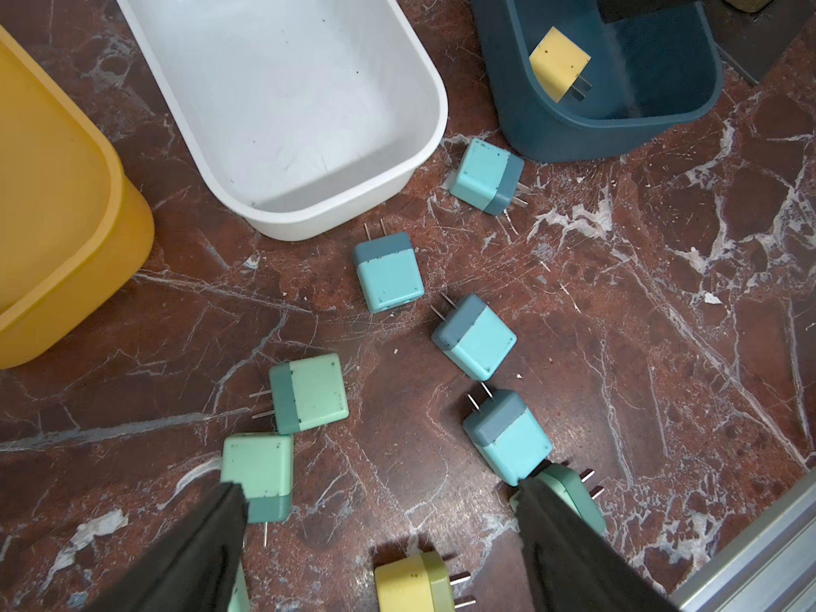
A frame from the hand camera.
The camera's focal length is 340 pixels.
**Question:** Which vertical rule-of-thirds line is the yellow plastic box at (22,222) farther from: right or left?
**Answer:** right

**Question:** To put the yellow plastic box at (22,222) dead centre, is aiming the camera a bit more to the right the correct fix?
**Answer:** no

